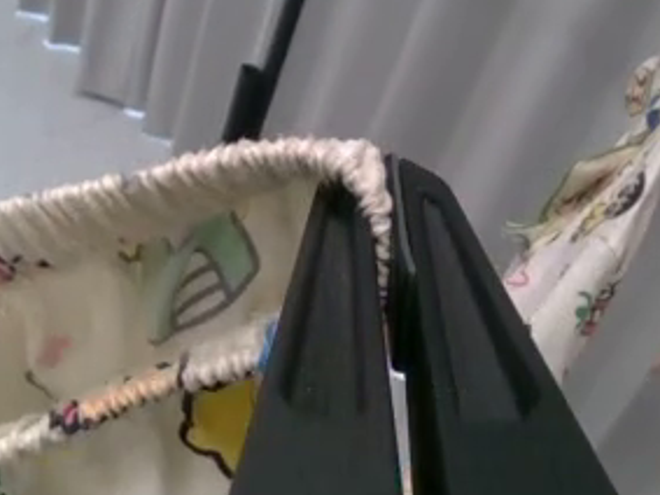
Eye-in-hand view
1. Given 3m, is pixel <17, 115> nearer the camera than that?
yes
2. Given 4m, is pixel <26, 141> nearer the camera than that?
yes
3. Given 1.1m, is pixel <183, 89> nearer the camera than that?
no
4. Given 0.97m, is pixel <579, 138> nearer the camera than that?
no
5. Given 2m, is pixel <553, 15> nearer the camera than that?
yes
